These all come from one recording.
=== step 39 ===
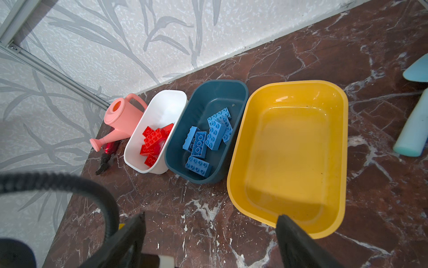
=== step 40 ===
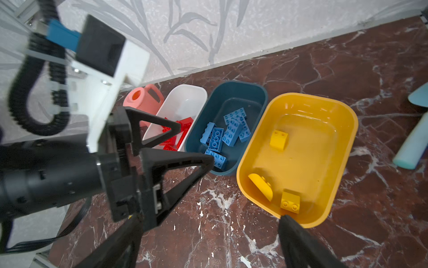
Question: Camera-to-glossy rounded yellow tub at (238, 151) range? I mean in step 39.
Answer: 295 mm.

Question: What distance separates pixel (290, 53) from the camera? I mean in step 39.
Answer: 403 mm.

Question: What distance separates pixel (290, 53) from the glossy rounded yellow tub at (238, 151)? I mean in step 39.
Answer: 304 mm.

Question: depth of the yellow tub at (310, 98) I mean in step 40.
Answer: 332 mm.

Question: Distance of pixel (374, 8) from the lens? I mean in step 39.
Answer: 345 mm.

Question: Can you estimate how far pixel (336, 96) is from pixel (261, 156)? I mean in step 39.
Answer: 161 mm.

